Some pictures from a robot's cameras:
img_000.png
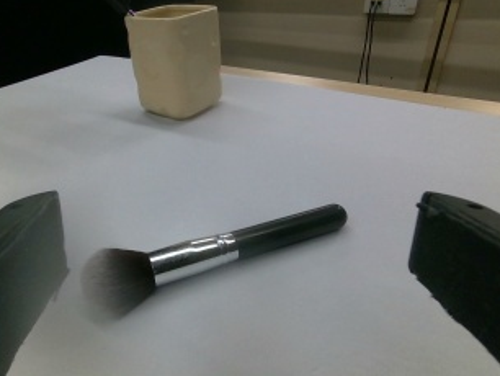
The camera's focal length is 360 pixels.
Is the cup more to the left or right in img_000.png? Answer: Left.
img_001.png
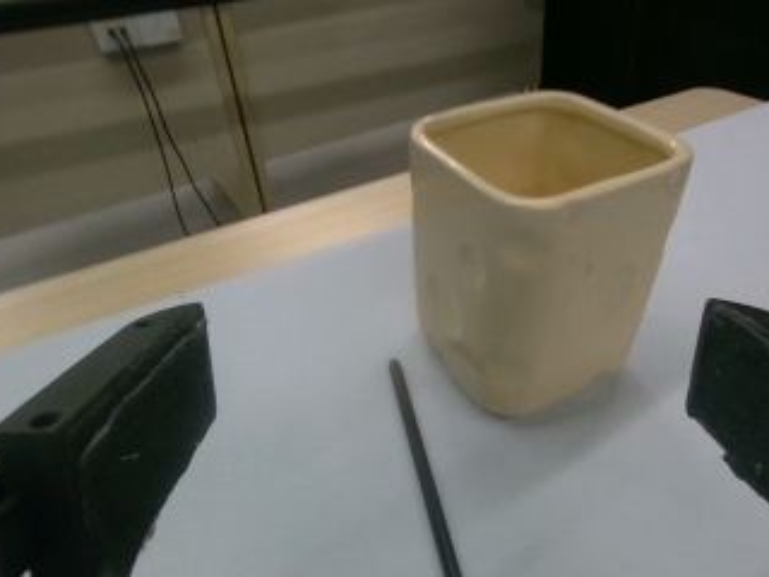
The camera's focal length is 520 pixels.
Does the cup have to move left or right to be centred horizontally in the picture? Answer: Left.
